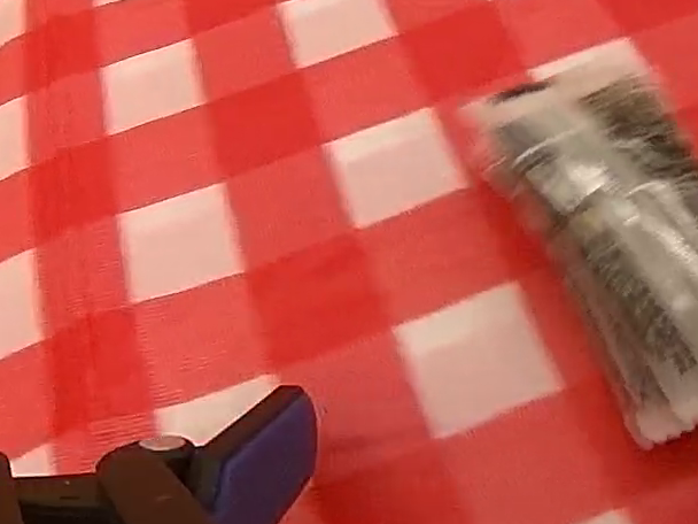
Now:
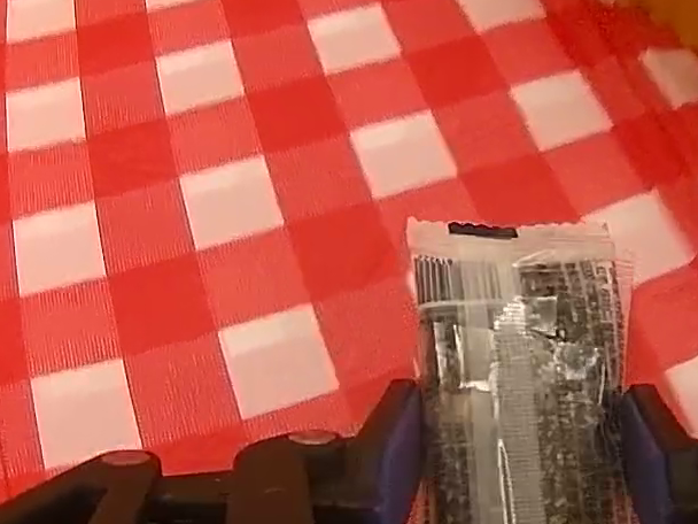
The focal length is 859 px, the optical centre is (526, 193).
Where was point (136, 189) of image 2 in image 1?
[234, 19]
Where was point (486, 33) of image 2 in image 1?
out of view
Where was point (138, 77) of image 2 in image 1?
out of view
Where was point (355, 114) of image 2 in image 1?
out of view
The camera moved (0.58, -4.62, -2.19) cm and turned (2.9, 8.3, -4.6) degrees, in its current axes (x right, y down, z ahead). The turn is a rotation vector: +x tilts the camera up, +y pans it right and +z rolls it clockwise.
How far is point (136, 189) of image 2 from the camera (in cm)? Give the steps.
In image 1: (234, 19)
Lens distortion: too large to triangulate
Depth ≈ 24.9 cm
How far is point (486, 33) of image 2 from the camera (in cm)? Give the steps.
In image 1: out of view, so can't triangulate
Depth ≈ 30.6 cm
